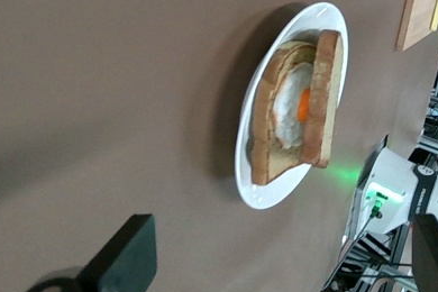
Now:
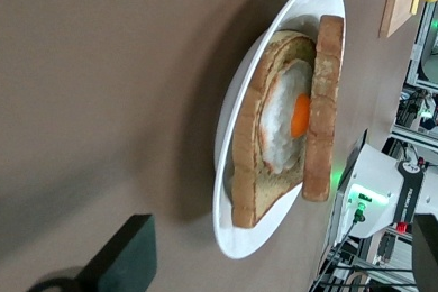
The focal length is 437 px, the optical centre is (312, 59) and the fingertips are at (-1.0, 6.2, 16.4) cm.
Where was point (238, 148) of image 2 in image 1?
[257, 126]
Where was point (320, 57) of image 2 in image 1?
[318, 60]
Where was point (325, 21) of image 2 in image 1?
[323, 34]
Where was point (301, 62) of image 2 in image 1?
[308, 65]
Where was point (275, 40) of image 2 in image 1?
[286, 47]
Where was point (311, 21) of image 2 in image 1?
[317, 34]
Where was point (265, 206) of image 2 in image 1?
[277, 171]
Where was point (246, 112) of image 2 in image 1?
[263, 99]
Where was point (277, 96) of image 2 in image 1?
[286, 88]
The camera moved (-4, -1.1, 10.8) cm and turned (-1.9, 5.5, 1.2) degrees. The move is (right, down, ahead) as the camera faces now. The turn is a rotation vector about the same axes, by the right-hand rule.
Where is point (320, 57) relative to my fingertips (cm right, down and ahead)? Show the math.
In image 1: (318, 60)
Lens distortion: small
Corrected for the turn = (318, 60) rotated by (1.9, -5.5, -1.2) degrees = (276, 46)
Parallax in x = 276 − 320 = -44 px
Pixels from centre = 276 − 312 = -36 px
Depth = (focal length × move right − pixels from centre × move ahead) / parallax = (437 × (-4) − (-36) × 10.8) / (-44) = (-1748 − (-388.8)) / (-44) = -1359.2 / (-44) = 30.9 cm
Right of the camera = (x − centre x) × depth / focal length = (320 − 312) × 30.9 / 437 = 0.6 cm
Down from the camera = (y − centre y) × depth / focal length = (57 − 59) × 30.9 / 437 = -0.1 cm
From the fingertips = (right, down, depth) − fingertips = (0.6, -0.1, 30.9) − (-1.0, 6.2, 16.4) = (1.6, -6.3, 14.5) cm
Between the fingers? no
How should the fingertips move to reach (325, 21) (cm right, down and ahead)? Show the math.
In image 1: (323, 34)
Lens distortion: small
Corrected for the turn = (323, 34) rotated by (1.9, -5.5, -1.2) degrees = (280, 20)
Parallax in x = 280 − 325 = -45 px
Pixels from centre = 280 − 312 = -32 px
Depth = (focal length × move right − pixels from centre × move ahead) / parallax = (437 × (-4) − (-32) × 10.8) / (-45) = (-1748 − (-345.6)) / (-45) = -1402.4 / (-45) = 31.2 cm
Right of the camera = (x − centre x) × depth / focal length = (325 − 312) × 31.2 / 437 = 0.9 cm
Down from the camera = (y − centre y) × depth / focal length = (21 − 59) × 31.2 / 437 = -2.7 cm
From the fingertips = (right, down, depth) − fingertips = (0.9, -2.7, 31.2) − (-1.0, 6.2, 16.4) = (1.9, -8.9, 14.8) cm
Between the fingers? no
